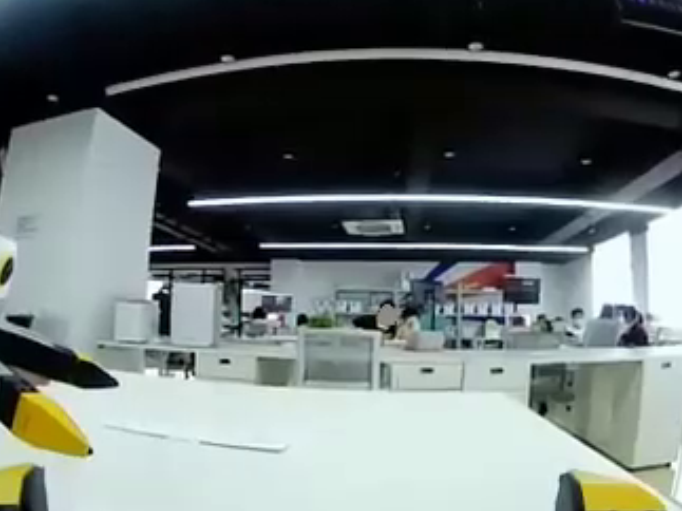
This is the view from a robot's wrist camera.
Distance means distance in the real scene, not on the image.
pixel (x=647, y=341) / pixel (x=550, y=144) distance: 2.61 metres.
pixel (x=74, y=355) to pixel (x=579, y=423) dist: 3.52 metres.
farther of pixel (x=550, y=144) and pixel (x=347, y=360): Pixel (x=550, y=144).
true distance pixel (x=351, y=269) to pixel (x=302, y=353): 2.97 metres.
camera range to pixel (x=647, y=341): 4.29 metres.
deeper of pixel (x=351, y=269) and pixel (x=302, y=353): Pixel (x=351, y=269).
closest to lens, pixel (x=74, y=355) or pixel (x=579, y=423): Pixel (x=74, y=355).
